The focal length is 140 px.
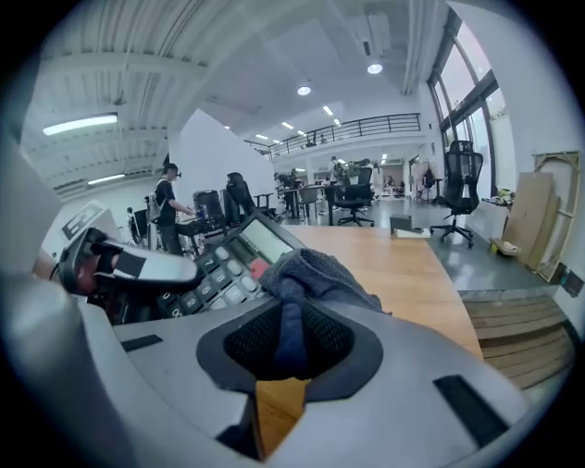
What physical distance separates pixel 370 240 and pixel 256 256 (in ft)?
2.03

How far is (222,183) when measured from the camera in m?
3.50

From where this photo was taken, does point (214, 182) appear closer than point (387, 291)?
No

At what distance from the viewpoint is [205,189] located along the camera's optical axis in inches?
119.68

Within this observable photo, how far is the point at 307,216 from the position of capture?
365.1 cm

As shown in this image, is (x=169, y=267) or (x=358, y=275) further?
(x=358, y=275)

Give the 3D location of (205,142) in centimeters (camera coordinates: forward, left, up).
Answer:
(284.0, 224.7, 232.4)

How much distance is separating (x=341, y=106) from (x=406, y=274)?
743.8cm

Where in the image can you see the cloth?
[314,271]

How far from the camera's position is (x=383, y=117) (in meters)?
3.96

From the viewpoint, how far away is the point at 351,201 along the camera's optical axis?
2.17 m

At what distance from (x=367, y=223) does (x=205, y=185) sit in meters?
3.72

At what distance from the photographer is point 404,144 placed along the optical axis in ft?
13.04

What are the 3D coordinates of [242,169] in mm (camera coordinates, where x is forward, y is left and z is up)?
(4132, 1605, 2077)

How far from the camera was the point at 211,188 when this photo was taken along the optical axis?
320.5cm

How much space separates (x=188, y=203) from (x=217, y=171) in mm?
1221

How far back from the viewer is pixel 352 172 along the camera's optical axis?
1448 mm

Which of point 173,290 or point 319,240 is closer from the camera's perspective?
point 173,290
